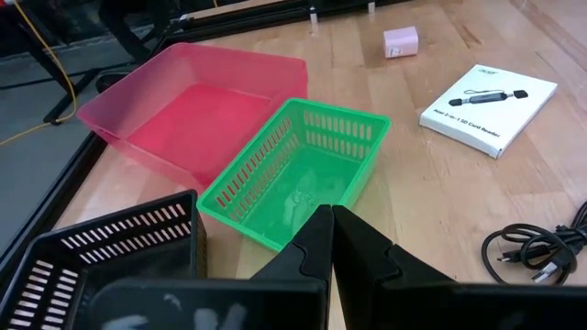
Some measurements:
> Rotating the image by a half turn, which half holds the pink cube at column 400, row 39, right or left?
left
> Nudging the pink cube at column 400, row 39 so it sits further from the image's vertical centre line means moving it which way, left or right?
right
